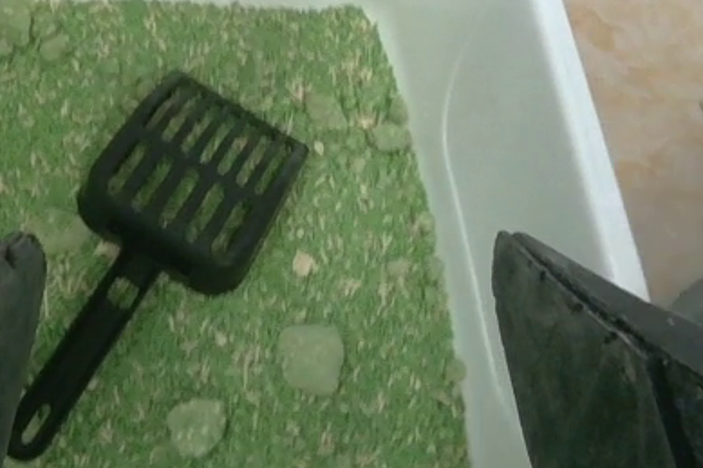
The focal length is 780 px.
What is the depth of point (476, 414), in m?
0.422
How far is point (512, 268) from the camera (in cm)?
13.9
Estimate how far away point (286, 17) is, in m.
0.502
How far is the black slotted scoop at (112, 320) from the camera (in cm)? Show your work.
Actual span ≈ 21.4 cm
Endpoints: (35, 458), (236, 101)
Span in the image = √((236 - 35)² + (458 - 101)²) = 410 px
Distance = focal length · actual span / span in the image = 780 · 21.4 / 410 = 40.7 cm
